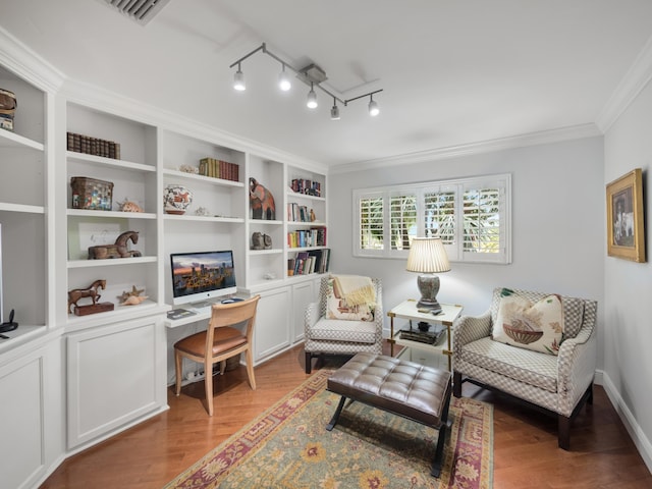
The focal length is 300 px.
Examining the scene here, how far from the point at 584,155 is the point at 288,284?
319cm

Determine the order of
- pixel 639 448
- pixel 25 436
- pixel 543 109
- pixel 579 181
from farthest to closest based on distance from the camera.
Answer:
pixel 579 181 → pixel 543 109 → pixel 639 448 → pixel 25 436

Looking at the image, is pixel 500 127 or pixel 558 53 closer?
pixel 558 53

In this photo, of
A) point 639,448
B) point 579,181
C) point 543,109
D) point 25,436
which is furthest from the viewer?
point 579,181

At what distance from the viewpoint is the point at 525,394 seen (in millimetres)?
2068

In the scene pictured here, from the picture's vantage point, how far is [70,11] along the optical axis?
128 centimetres

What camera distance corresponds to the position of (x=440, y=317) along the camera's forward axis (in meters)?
2.79

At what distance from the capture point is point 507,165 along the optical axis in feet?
10.0

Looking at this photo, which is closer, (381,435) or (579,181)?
(381,435)

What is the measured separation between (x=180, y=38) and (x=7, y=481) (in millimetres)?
2345

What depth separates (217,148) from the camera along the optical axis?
3068 millimetres

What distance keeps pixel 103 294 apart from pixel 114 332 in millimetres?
411

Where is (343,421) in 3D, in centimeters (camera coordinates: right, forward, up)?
(13, 218, -130)

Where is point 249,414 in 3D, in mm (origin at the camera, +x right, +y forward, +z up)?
(-594, 2285, -1310)

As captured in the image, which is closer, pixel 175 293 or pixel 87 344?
pixel 87 344

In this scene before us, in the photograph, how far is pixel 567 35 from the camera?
1440 mm

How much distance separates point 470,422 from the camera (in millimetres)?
2172

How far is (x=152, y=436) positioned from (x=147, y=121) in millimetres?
2277

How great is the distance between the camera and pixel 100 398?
1976mm

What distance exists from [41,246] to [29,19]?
1171mm

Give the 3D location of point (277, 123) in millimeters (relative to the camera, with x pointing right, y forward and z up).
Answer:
(-420, 2570, 1049)

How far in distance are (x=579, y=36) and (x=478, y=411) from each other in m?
2.48

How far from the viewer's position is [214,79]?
1.85 m
